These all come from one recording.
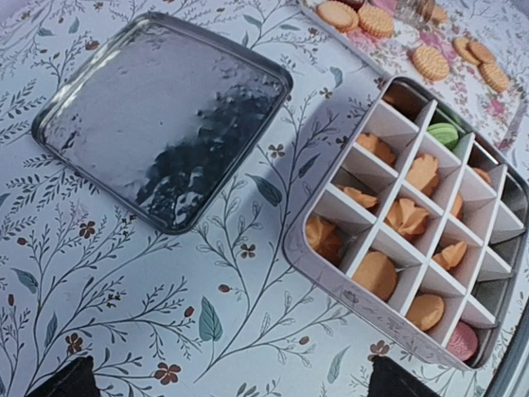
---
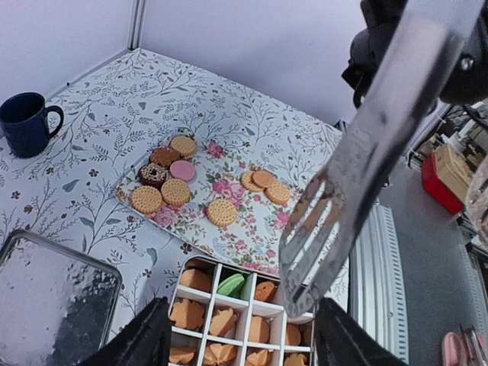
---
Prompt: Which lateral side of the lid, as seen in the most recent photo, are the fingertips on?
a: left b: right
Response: b: right

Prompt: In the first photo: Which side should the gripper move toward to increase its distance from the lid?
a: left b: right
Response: b: right

